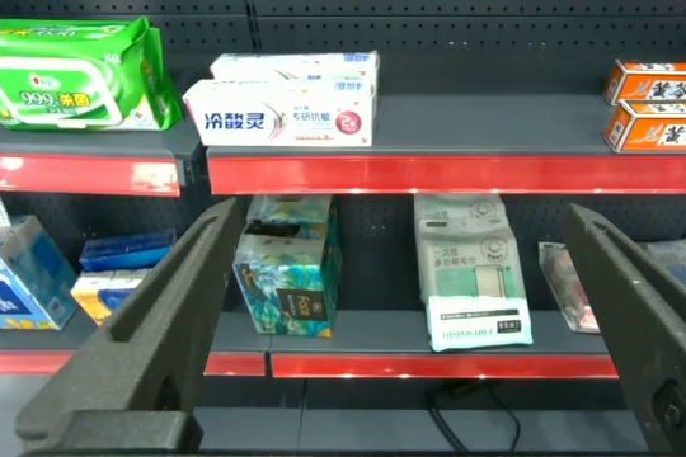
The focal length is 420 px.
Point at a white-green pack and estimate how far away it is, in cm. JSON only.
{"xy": [473, 291], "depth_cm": 71.7}
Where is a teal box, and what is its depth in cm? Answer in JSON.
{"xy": [22, 277], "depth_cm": 68.2}
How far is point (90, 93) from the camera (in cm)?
43.2
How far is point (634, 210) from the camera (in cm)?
85.4
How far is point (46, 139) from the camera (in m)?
0.462
